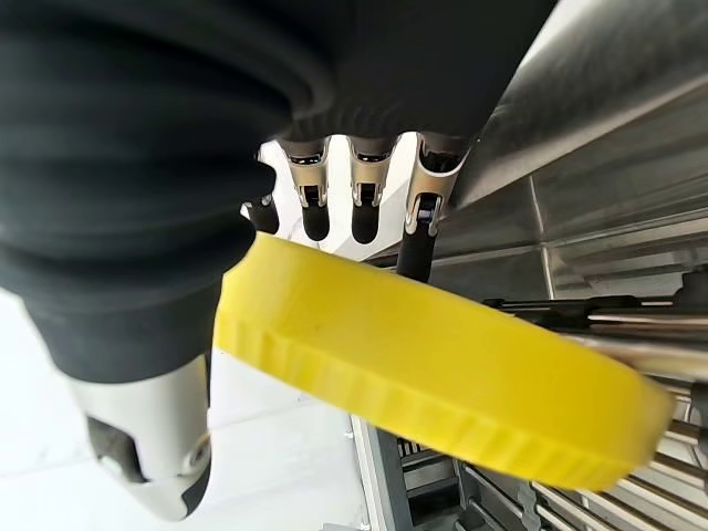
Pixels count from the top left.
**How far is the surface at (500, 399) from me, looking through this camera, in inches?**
Roughly 4.0 in.

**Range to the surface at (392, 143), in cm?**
Around 12.1 cm.

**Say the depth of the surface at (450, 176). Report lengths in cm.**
The surface at (450, 176) sits about 12.0 cm away.

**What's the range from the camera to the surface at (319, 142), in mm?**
It's 120 mm away.

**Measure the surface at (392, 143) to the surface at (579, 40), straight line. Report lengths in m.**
Roughly 0.056 m.

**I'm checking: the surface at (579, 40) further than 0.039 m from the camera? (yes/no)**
yes

